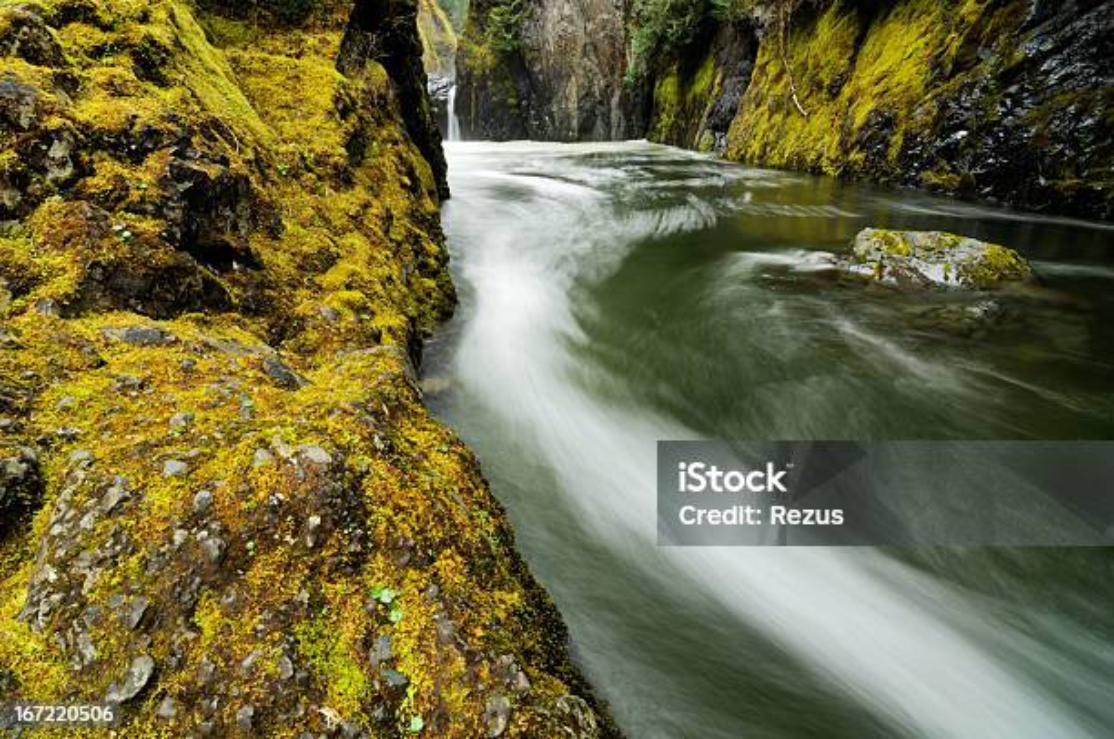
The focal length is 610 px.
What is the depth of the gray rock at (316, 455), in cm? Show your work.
Opposite edges: (299, 449), (333, 459)
Actual size: about 11.8 cm
Size in pixels = sqrt((333 - 299)^2 + (459 - 449)^2) = 35 px
Depth = focal length * actual size / size in pixels = 610 * 11.8 / 35 = 205.7 cm
